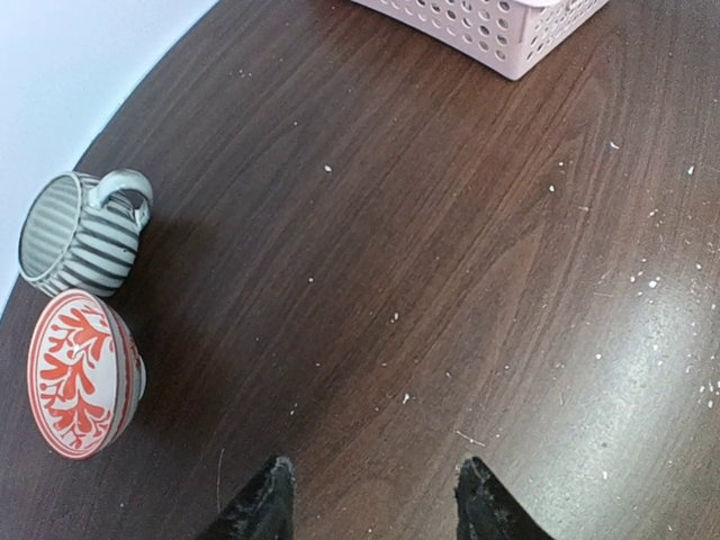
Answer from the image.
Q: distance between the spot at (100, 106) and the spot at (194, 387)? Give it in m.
Around 0.356 m
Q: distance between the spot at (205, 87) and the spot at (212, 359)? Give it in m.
Around 0.254 m
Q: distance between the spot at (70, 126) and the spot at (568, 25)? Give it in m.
Around 0.514 m
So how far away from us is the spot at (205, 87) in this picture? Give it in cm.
Around 30.7 cm
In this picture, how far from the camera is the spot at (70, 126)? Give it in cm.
Around 31.6 cm
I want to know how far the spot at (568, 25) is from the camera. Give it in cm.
Around 23.0 cm
